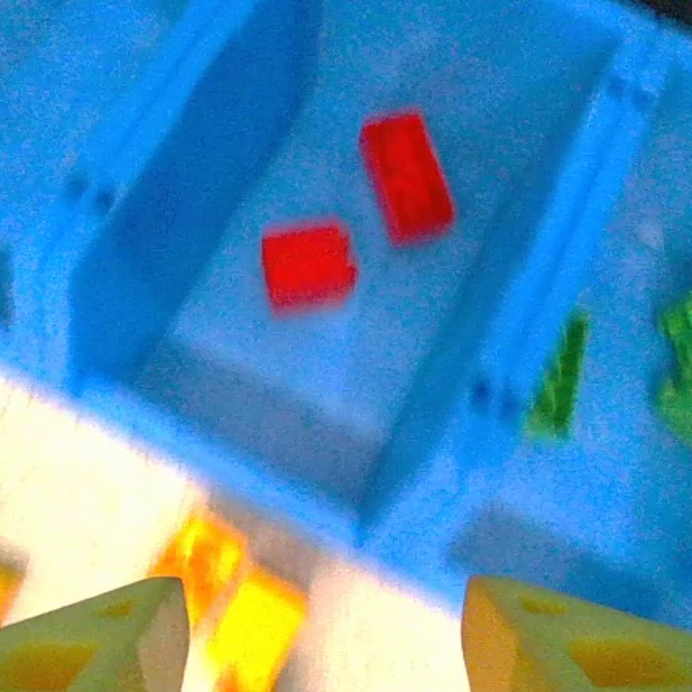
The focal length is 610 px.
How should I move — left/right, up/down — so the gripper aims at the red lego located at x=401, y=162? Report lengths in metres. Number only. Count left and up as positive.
(-0.041, 0.034)
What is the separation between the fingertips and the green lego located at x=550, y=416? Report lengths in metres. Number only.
0.226
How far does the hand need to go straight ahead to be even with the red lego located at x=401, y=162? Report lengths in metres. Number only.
0.263
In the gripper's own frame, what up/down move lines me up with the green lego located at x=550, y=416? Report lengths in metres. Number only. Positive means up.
-0.071
